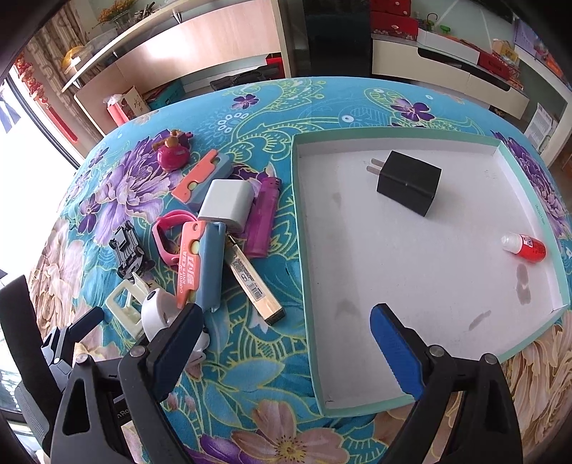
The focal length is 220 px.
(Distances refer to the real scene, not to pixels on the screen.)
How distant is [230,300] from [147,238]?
0.413ft

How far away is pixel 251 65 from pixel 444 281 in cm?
163.6

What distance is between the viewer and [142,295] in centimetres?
15.4

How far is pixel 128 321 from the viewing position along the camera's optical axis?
13.9 cm

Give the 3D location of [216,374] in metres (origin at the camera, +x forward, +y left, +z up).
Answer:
(0.143, 0.053, -0.100)

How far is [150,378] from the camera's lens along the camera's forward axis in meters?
0.057

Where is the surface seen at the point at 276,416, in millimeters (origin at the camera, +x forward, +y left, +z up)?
(123, 6, -124)

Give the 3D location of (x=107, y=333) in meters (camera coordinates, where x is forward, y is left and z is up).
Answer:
(0.166, 0.194, -0.096)

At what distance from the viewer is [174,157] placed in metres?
0.223

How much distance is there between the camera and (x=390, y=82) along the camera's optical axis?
263mm

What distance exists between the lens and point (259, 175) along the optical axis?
0.728 feet

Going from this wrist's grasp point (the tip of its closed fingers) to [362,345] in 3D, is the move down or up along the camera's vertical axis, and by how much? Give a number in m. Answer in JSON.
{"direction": "down", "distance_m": 0.034}

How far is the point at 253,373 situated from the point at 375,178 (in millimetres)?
200

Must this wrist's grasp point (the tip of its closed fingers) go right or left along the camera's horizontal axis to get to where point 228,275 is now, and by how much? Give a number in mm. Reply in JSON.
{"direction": "left", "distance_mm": 48}

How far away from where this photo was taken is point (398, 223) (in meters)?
0.169

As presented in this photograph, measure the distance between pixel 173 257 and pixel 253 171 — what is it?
0.121 m

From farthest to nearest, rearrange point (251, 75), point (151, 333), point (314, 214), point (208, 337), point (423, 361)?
point (251, 75) → point (314, 214) → point (208, 337) → point (151, 333) → point (423, 361)

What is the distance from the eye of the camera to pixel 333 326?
0.478 ft

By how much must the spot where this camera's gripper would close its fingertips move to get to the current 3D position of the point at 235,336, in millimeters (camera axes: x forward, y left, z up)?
(25, 39, -33)

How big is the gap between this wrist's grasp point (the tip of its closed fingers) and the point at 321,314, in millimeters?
36

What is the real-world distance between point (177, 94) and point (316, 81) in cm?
156.2

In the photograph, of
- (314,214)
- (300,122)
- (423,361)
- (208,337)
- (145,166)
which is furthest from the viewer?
(145,166)

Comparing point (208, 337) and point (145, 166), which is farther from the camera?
point (145, 166)

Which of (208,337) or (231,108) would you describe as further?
(231,108)

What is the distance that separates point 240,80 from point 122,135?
687mm

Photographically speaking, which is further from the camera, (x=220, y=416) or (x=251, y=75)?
(x=251, y=75)

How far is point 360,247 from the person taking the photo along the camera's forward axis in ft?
0.546
